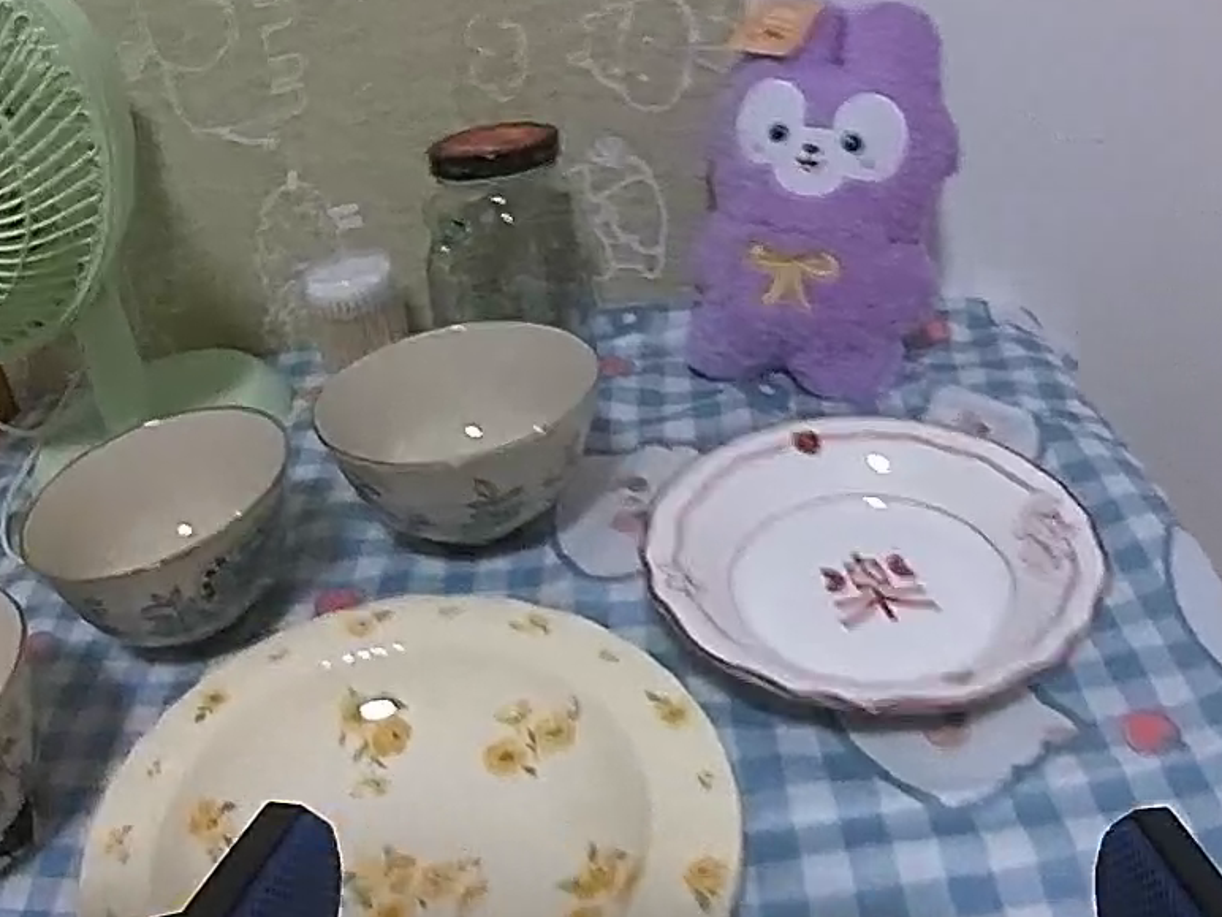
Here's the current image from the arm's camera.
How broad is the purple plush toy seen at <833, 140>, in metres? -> about 0.121 metres
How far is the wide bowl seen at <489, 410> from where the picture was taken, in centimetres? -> about 44.8 centimetres
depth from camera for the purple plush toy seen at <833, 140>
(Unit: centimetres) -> about 47.1 centimetres
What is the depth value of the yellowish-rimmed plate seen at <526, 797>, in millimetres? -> about 307 millimetres
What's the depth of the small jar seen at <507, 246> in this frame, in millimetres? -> about 488 millimetres
